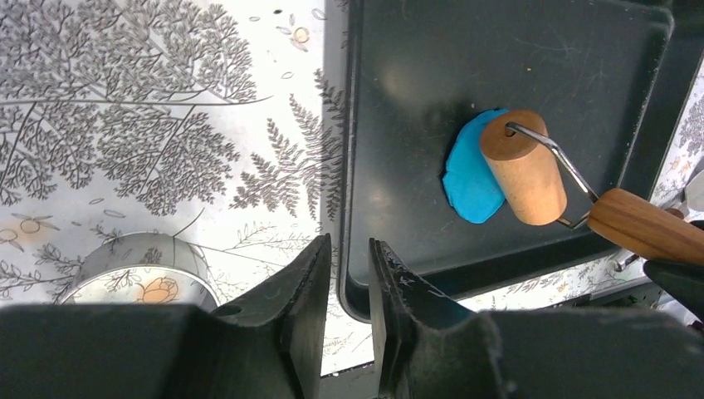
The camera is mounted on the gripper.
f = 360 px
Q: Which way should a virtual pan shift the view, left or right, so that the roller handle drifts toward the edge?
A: Left
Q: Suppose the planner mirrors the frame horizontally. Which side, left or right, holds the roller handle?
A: Left
